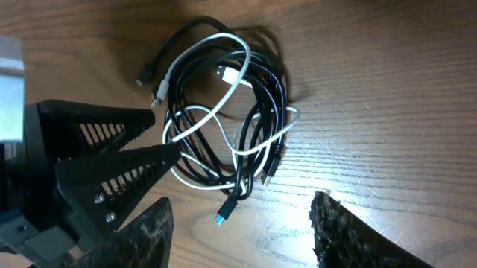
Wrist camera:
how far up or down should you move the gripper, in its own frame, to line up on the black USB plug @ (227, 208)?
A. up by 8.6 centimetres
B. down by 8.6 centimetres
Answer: B.
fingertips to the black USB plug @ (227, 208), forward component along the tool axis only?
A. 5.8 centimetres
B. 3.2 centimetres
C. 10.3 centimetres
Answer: C.
